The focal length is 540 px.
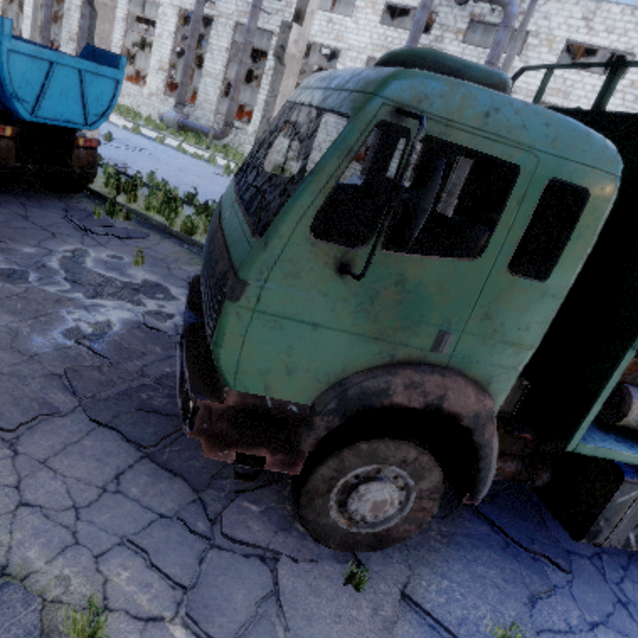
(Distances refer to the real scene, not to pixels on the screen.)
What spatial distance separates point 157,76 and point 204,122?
16.2 ft

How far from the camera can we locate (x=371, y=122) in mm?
3259

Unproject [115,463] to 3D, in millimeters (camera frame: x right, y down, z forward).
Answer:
(-1881, 1339, 4707)

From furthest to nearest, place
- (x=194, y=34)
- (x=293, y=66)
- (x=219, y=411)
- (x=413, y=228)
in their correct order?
(x=194, y=34), (x=293, y=66), (x=219, y=411), (x=413, y=228)

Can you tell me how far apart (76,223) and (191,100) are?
31270mm

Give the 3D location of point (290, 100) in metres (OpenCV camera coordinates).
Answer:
(-0.30, -2.08, 5.35)

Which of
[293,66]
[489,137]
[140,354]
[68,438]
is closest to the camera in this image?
[489,137]

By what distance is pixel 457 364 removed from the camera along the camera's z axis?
13.2ft

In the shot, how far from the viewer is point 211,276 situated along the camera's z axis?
164 inches

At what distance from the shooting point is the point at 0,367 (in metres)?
5.46

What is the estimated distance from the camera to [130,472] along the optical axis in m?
4.68

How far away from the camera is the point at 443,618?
4.26 m

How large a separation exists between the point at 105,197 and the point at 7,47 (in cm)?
421

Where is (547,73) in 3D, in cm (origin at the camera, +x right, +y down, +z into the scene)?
(223, -241, 580)

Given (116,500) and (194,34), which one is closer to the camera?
(116,500)

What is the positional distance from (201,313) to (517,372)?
2839 mm

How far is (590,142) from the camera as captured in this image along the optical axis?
3.64m

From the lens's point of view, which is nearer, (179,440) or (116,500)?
(116,500)

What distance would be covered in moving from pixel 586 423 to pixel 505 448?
97 cm

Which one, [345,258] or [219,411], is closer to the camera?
[345,258]

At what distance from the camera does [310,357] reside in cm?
376

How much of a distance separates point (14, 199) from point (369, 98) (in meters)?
10.4

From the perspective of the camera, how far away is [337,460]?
14.0 ft
